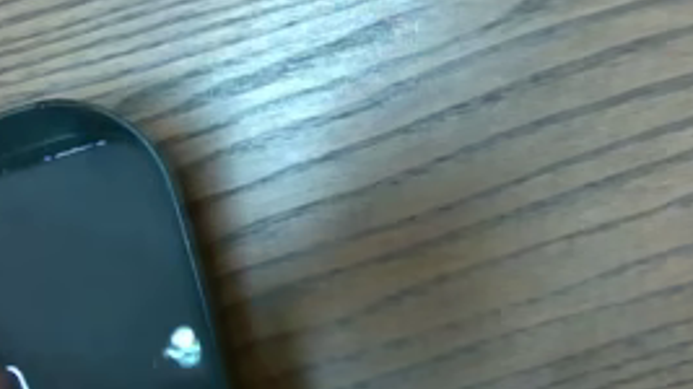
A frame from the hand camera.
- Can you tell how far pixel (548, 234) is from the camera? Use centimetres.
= 21.7
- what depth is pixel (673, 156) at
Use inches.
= 8.5
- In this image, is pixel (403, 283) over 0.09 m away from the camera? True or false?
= True.
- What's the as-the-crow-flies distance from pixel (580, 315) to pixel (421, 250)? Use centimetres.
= 4.4
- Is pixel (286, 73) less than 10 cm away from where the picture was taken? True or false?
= False.
